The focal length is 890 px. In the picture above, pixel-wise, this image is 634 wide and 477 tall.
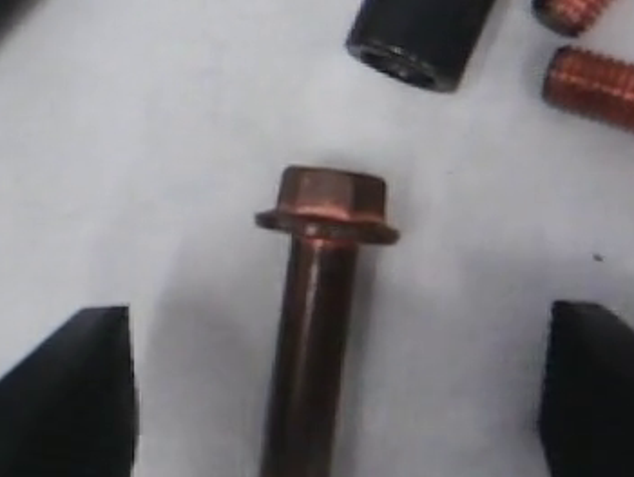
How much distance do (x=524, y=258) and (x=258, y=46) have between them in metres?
0.051

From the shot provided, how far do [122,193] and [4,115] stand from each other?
24 millimetres

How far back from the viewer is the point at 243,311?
5.24 inches

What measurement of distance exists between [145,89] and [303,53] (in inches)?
1.01

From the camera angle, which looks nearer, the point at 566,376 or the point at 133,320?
the point at 566,376

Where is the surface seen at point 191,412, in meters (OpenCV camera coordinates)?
(-0.018, 0.025, 0.134)

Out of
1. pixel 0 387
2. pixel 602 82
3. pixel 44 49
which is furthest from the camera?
pixel 44 49

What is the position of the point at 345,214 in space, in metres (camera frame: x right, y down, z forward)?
(0.004, -0.003, 0.118)

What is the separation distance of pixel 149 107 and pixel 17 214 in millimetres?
27

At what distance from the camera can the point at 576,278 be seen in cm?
12.4

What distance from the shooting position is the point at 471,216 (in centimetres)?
12.7

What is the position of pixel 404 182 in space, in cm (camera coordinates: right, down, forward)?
(1.3, -0.8, 12.9)

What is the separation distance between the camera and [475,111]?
0.128m

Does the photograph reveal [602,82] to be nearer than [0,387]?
No

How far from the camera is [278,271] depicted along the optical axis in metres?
0.132

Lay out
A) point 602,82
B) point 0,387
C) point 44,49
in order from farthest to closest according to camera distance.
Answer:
point 44,49 → point 602,82 → point 0,387

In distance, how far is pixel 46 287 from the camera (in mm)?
140

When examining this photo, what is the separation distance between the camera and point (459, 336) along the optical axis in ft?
0.416

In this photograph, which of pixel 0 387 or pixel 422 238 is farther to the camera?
pixel 422 238

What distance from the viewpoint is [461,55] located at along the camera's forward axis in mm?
117

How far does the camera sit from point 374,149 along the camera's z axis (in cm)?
13.0

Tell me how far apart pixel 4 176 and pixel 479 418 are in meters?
0.081
